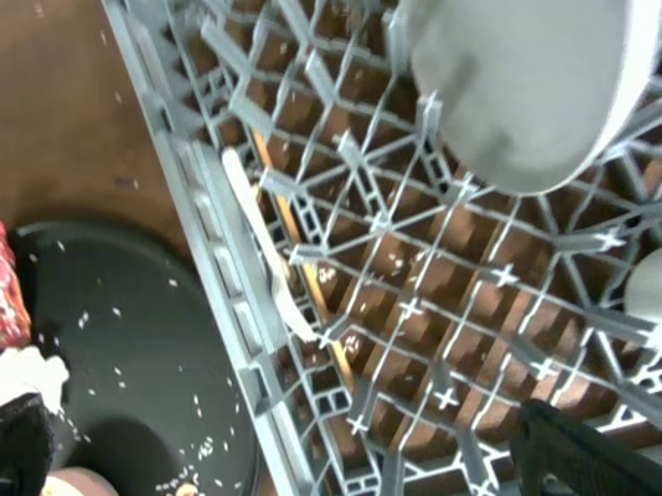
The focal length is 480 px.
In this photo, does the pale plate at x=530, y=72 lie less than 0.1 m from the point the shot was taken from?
No.

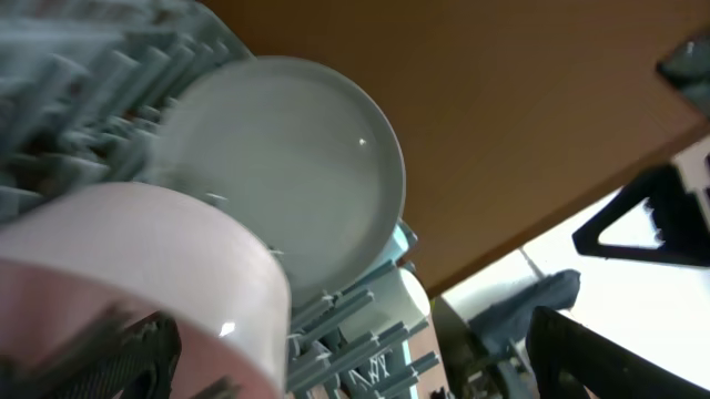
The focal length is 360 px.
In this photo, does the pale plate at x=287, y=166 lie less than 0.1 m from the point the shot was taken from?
No.

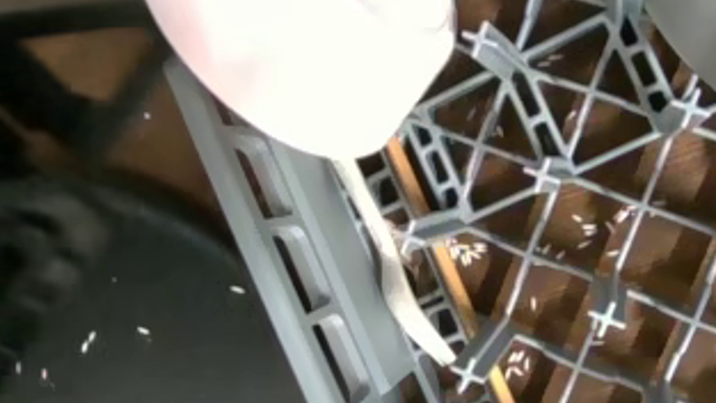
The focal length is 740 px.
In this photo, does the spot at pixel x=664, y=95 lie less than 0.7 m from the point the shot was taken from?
Yes.

